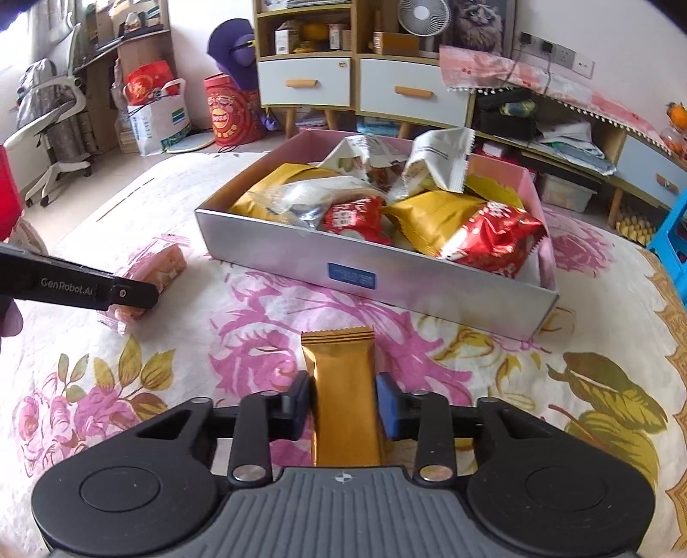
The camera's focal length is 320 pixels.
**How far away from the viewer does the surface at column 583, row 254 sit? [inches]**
About 9.7 inches from the camera.

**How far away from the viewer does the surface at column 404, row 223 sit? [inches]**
About 8.2 inches from the camera.

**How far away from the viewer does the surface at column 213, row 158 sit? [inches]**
About 15.3 inches from the camera.

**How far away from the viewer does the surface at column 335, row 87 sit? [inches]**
About 35.3 inches from the camera.

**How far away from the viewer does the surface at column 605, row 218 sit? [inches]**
About 34.9 inches from the camera.

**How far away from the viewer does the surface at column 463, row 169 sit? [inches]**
About 8.6 inches from the camera.

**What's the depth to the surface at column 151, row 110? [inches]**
That's 44.0 inches.

